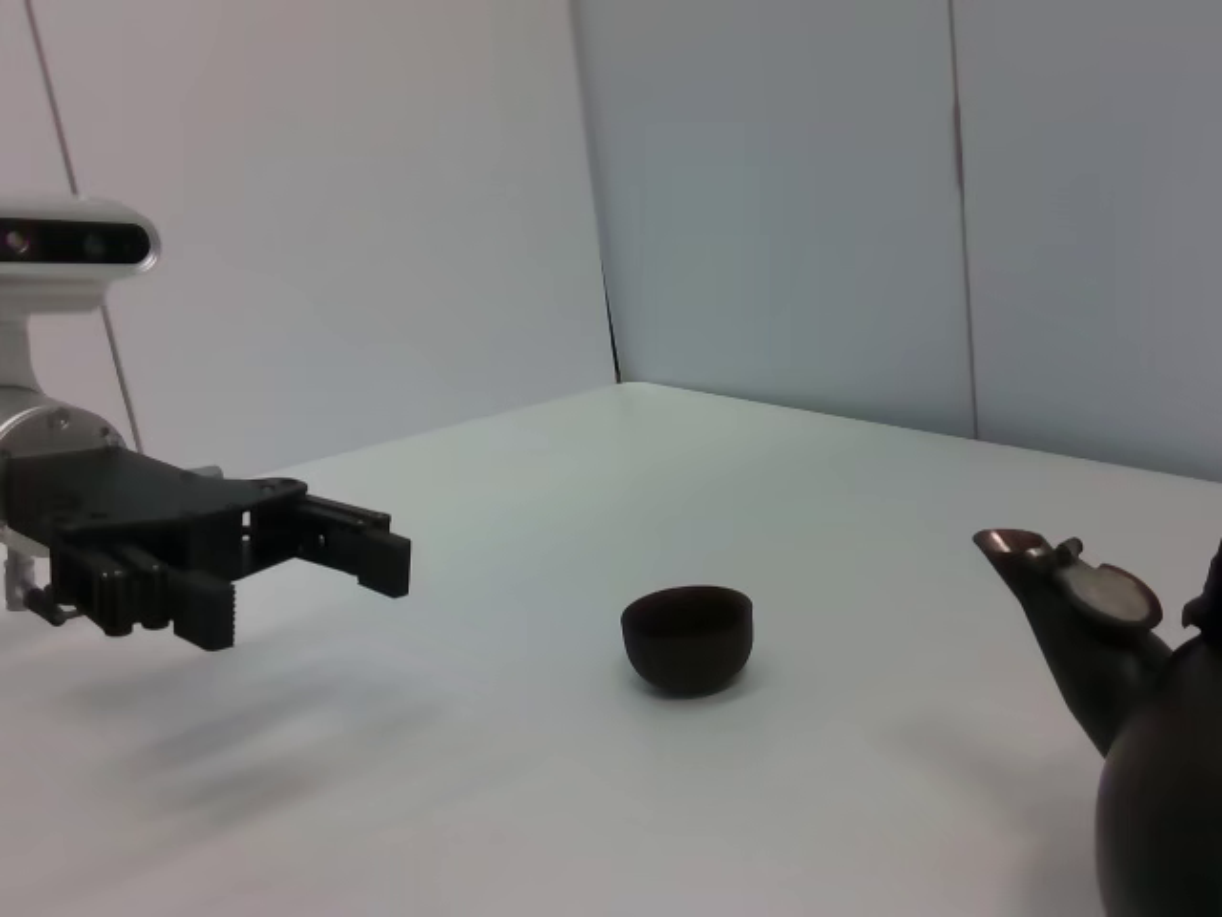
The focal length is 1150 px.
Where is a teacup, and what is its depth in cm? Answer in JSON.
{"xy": [688, 637], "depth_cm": 46.4}
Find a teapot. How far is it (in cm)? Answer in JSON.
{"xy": [1075, 608], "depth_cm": 28.1}
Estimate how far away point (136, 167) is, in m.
0.792
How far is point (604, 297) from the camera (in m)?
1.015
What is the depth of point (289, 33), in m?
0.831
